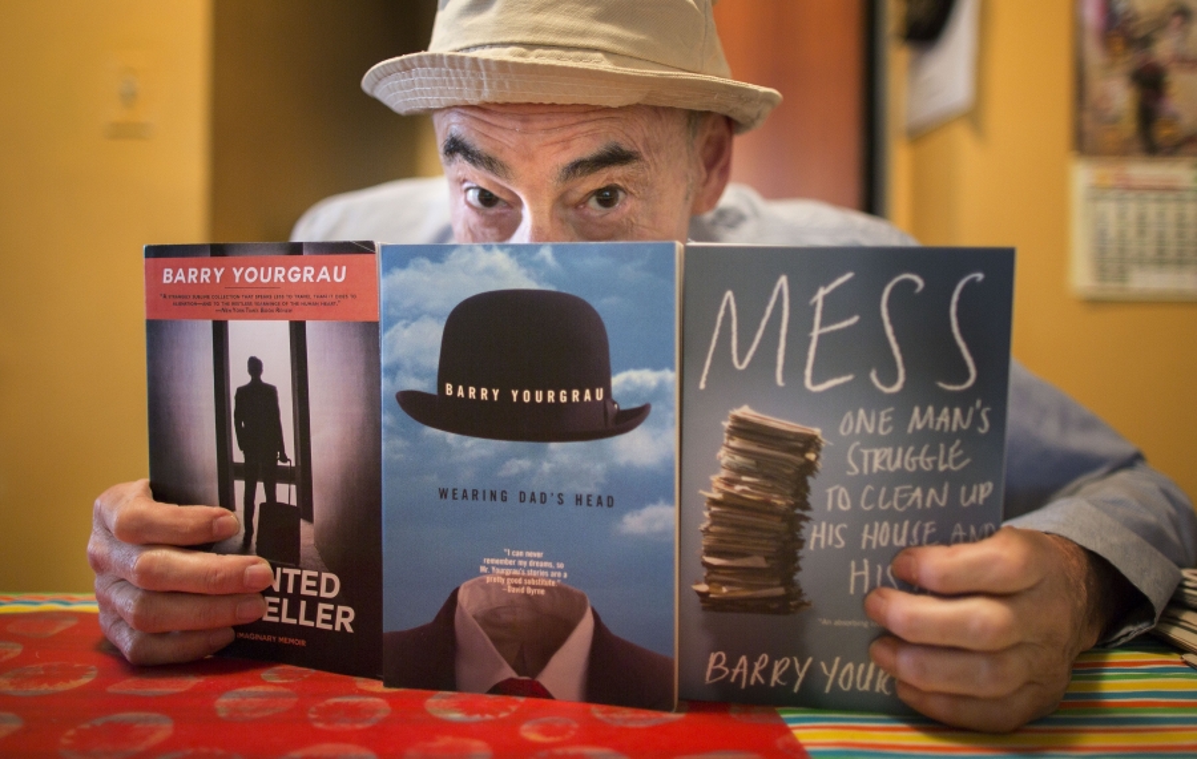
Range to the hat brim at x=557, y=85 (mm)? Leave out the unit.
476
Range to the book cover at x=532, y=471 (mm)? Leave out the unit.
367
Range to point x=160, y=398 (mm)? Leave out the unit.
415
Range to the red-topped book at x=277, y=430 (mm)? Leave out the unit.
399
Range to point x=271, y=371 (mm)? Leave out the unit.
398
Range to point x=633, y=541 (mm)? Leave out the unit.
359
